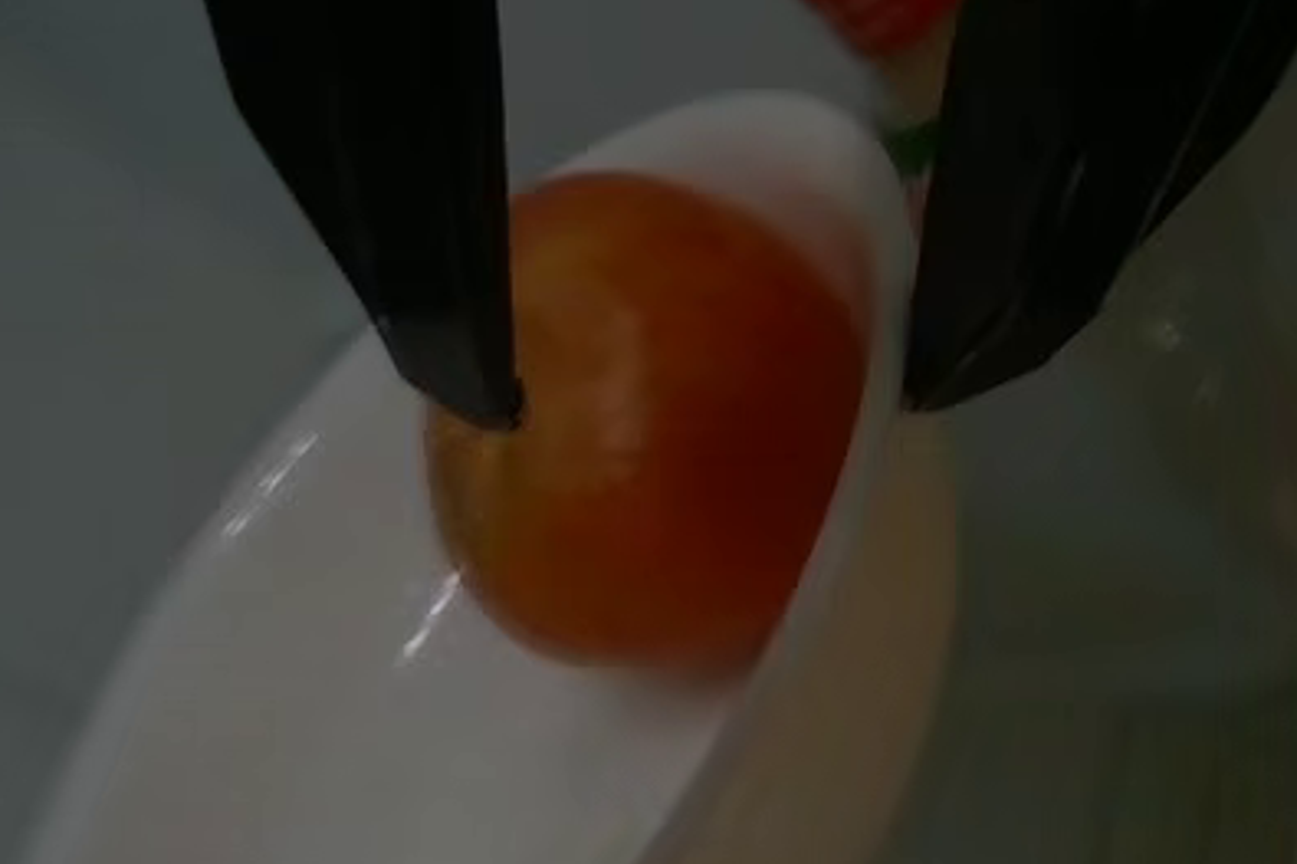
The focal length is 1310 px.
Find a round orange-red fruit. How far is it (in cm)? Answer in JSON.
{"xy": [635, 415], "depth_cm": 13.0}
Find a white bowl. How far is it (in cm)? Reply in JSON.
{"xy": [421, 859], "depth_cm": 20.1}
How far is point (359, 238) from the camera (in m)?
0.081
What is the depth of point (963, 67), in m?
0.083
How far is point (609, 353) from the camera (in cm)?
13.1
